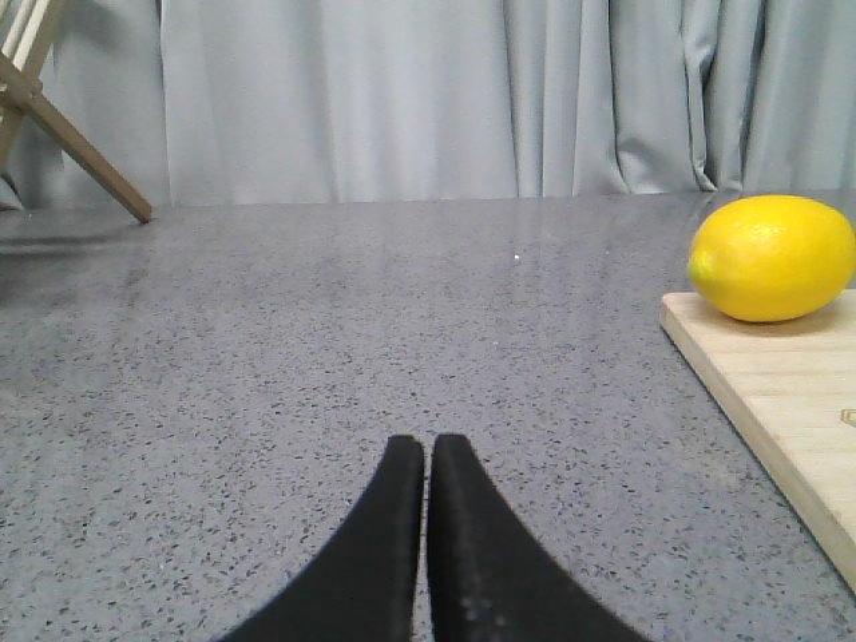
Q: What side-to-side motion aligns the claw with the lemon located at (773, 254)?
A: right by 6.6 in
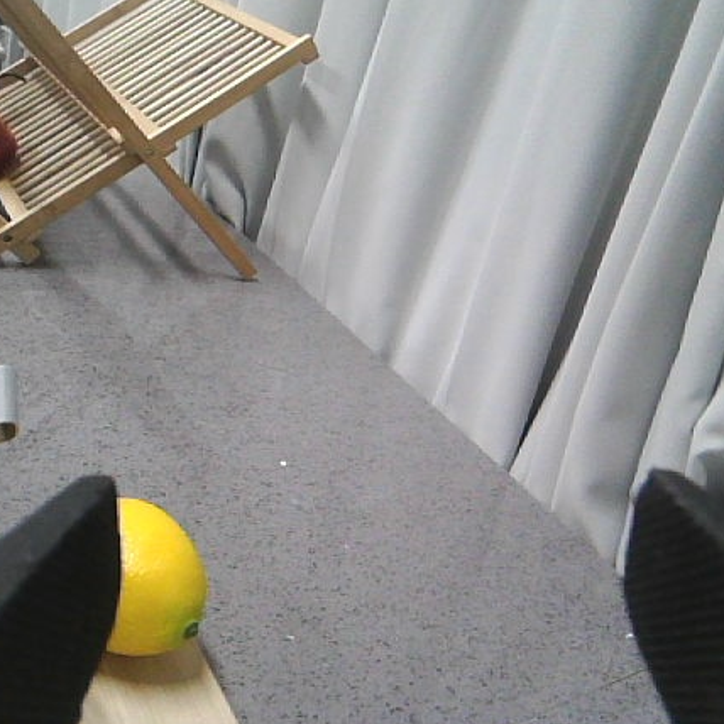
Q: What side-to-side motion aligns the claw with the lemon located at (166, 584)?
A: left by 3.9 in
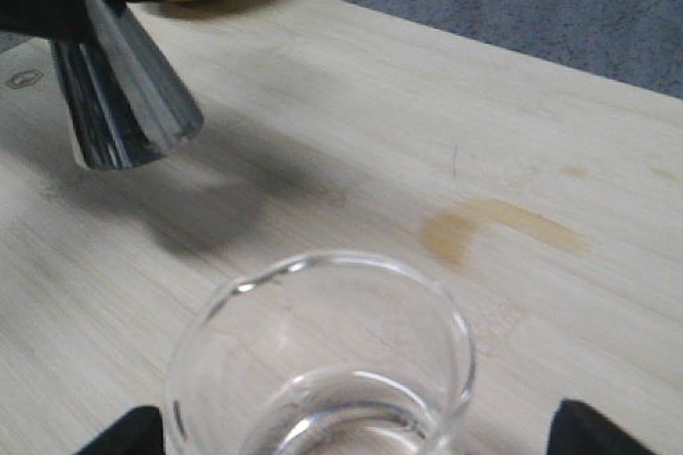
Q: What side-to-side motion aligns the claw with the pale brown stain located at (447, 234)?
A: right by 1.1 in
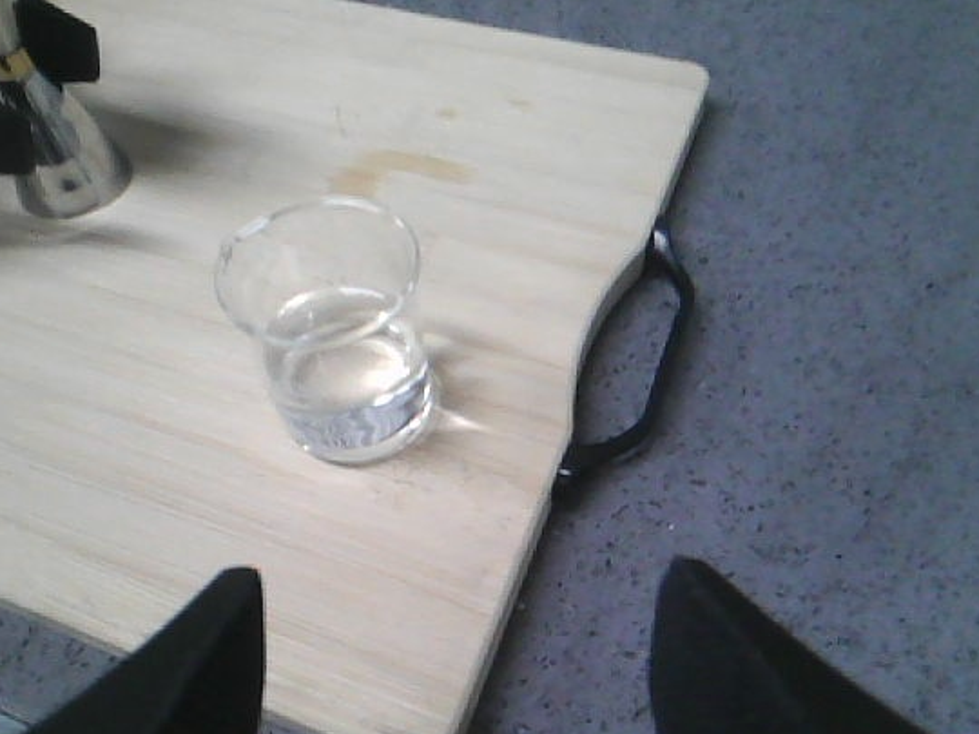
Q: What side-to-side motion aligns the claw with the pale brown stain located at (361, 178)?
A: left by 1.4 in
